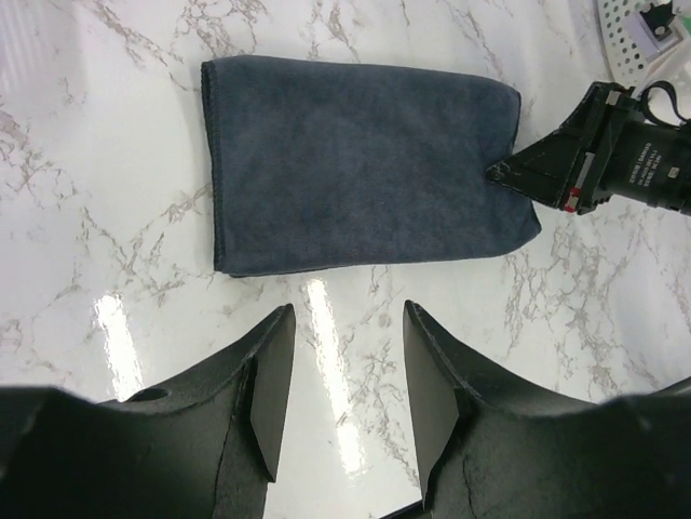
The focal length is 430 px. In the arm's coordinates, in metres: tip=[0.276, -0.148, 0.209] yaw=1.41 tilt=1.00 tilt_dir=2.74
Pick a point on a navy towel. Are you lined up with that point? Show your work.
Navy towel: pixel (347, 164)
Going straight down, the gripper lands at: (262, 304)
Error right in the image ≈ 0.066 m
Error up in the image ≈ 0.114 m
Image right, in the arm's axes = (cos(yaw), sin(yaw)) = (cos(1.41), sin(1.41)) = (0.160, 0.987)
Image up, in the arm's axes = (-sin(yaw), cos(yaw)) = (-0.987, 0.160)
Move = error right × image right + error up × image up = 0.066 × (0.160, 0.987) + 0.114 × (-0.987, 0.160) = (-0.102, 0.083) m
New position = tip + move = (0.276, -0.148) + (-0.102, 0.083) = (0.174, -0.065) m
Distance to move = √((-0.102)² + 0.083²) = 0.132 m
Lined up (within 0.02 m)? 0.132 ≥ 0.02, so no
